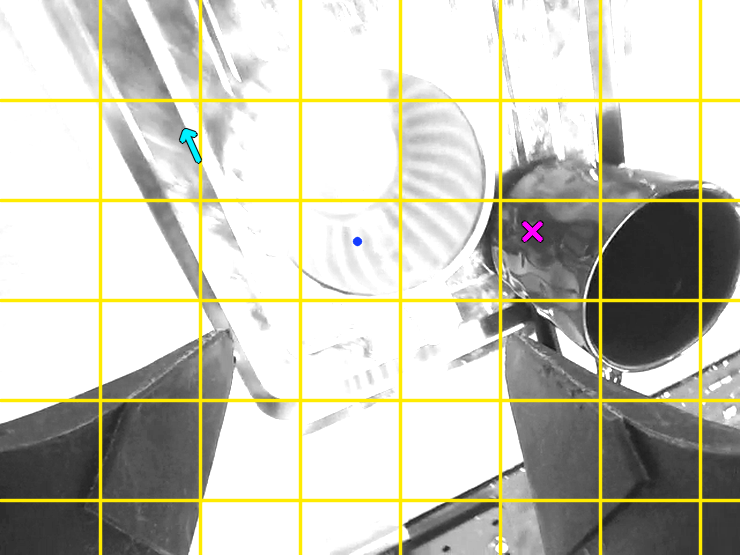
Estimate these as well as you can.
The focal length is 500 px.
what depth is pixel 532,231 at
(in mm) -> 238
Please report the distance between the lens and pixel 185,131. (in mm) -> 219
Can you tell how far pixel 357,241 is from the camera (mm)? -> 234
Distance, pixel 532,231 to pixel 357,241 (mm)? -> 84
